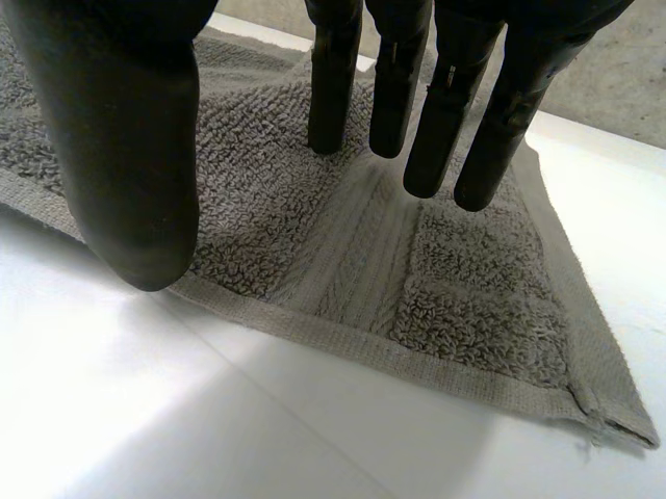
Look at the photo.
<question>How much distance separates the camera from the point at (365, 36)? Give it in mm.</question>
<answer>622 millimetres</answer>
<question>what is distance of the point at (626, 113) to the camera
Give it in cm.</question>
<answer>46.8 centimetres</answer>
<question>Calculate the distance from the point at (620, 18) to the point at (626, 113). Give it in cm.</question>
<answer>10.3 centimetres</answer>
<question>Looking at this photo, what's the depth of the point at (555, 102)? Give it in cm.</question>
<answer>50.6 centimetres</answer>
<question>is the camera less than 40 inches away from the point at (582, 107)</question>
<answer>yes</answer>
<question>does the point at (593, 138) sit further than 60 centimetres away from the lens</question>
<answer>no</answer>
